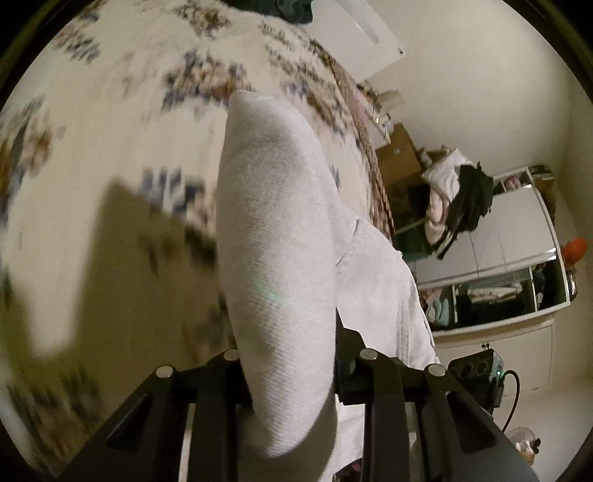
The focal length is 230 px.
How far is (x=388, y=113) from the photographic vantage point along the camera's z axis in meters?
1.578

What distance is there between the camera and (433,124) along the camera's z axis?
5.241 feet

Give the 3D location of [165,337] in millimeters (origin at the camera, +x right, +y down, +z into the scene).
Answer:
(-134, 84, 186)

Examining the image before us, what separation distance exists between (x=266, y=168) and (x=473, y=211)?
6.711 feet

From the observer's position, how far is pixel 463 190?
4.614ft

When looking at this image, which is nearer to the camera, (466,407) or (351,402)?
(466,407)

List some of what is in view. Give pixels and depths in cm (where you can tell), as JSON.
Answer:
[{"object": "floral bedspread", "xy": [111, 129]}, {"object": "white pants", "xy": [281, 237], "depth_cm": 7.1}]

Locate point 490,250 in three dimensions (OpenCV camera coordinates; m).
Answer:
(2.132, -0.029, 1.889)

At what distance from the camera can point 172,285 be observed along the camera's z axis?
0.671 feet

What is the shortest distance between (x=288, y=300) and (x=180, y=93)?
348 mm

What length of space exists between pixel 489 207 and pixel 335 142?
1.824 meters

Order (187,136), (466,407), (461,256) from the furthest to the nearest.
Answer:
(461,256)
(187,136)
(466,407)

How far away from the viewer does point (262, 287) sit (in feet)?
0.220

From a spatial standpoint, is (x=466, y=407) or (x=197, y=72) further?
(x=197, y=72)

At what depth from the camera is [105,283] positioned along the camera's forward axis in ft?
0.498

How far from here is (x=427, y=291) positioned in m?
2.392

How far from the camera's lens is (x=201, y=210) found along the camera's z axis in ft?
0.807

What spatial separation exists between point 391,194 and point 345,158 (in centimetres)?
166.0
